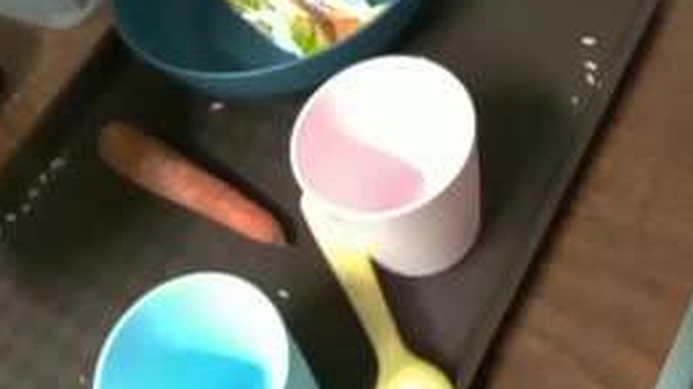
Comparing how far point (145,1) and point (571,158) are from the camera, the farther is point (145,1).
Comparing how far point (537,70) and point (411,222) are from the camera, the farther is point (537,70).
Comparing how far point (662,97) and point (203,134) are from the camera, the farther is point (203,134).
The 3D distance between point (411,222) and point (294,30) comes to 17.7 cm.
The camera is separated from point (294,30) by 47.8 cm.
